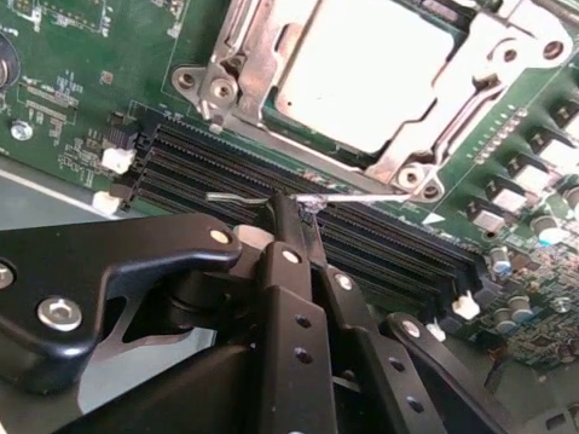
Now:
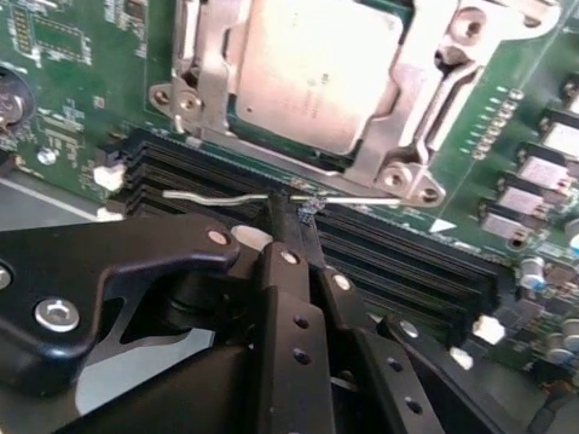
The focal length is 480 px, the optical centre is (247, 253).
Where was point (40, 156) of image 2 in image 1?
[14, 130]
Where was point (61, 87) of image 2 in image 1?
[60, 56]
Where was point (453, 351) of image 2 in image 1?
[429, 326]
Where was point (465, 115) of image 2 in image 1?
[480, 126]
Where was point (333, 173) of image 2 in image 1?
[354, 169]
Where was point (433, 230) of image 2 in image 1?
[425, 222]
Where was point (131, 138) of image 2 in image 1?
[142, 119]
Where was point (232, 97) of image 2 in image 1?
[274, 89]
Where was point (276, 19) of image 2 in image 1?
[340, 22]
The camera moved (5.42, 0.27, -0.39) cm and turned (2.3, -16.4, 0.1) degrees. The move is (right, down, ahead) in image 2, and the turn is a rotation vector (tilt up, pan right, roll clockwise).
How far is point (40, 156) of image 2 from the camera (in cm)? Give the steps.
Match in image 1: (14, 130)
Lens distortion: small
Without the rotation = (14, 130) rotated by (-2.3, 16.4, -0.1) degrees = (168, 160)
Shift in x = 168 - 40 = 128 px
Pixels from centre = 168 - 247 = -79 px
Depth = (focal length * move right - pixels from centre * move ahead) / shift = (480 * 5.42 - (-79) * (-0.39)) / 128 = (2601.6 - 30.81) / 128 = 2570.79 / 128 = 20.1 cm
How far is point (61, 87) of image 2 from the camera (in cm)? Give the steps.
Match in image 1: (60, 56)
Lens distortion: small
Without the rotation = (60, 56) rotated by (-2.3, 16.4, -0.1) degrees = (207, 90)
Shift in x = 207 - 61 = 146 px
Pixels from centre = 207 - 247 = -40 px
Depth = (focal length * move right - pixels from centre * move ahead) / shift = (480 * 5.42 - (-40) * (-0.39)) / 146 = (2601.6 - 15.6) / 146 = 2586 / 146 = 17.7 cm
